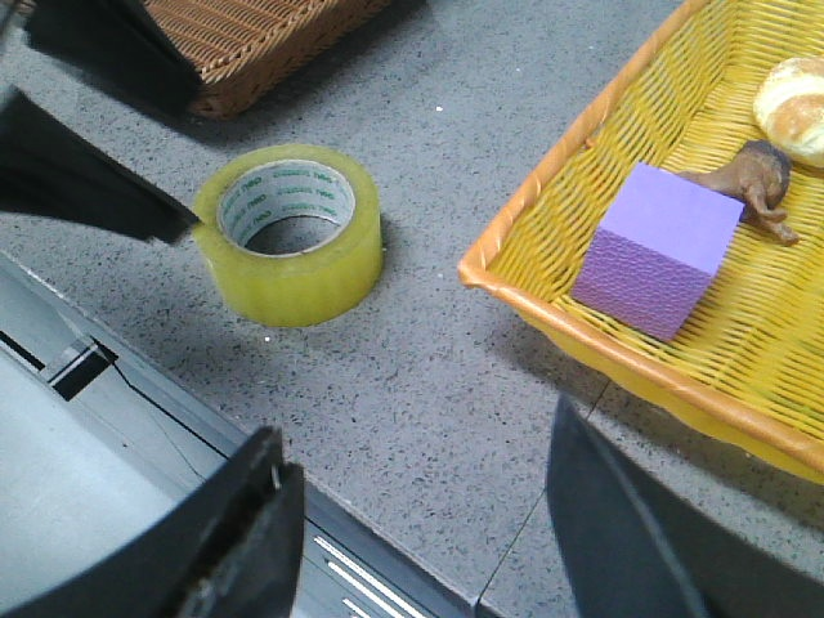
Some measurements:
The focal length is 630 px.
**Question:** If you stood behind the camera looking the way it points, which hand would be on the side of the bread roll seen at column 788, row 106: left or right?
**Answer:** Right

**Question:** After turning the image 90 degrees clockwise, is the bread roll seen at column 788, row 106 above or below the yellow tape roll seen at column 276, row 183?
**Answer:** Below

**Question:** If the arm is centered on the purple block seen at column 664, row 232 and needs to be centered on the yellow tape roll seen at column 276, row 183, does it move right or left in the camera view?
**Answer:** Left

